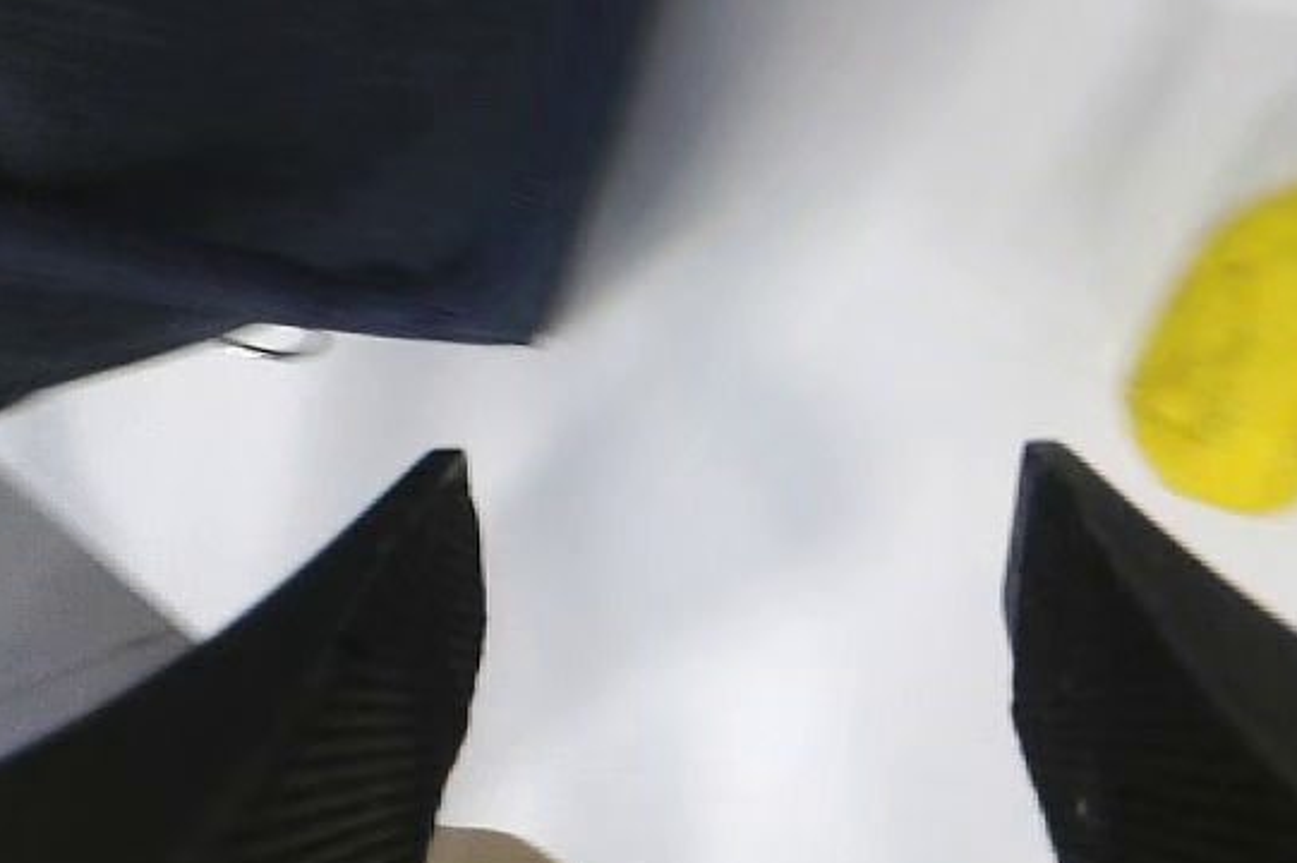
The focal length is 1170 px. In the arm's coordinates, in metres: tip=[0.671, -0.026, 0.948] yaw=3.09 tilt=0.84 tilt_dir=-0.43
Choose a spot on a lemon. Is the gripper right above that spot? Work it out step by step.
Lemon: pixel (1295, 336)
Going straight down, the gripper lands at: (1257, 340)
Error right in the picture: about 0.007 m
Error up in the picture: about 0.001 m
Picture right, in the arm's axes = (cos(yaw), sin(yaw)) = (cos(3.09), sin(3.09)) = (-0.999, 0.052)
Picture up, in the arm's axes = (-sin(yaw), cos(yaw)) = (-0.052, -0.999)
Move = error right * picture right + error up * picture up = 0.007 * (-0.999, 0.052) + 0.001 * (-0.052, -0.999) = (-0.007, -0.001) m
Goal = tip + move = (0.671, -0.026) + (-0.007, -0.001) = (0.664, -0.027) m
Distance to move = sqrt((-0.007)^2 + (-0.001)^2) = 0.007 m
Lined up (within 0.02 m)? 0.007 < 0.02, so yes
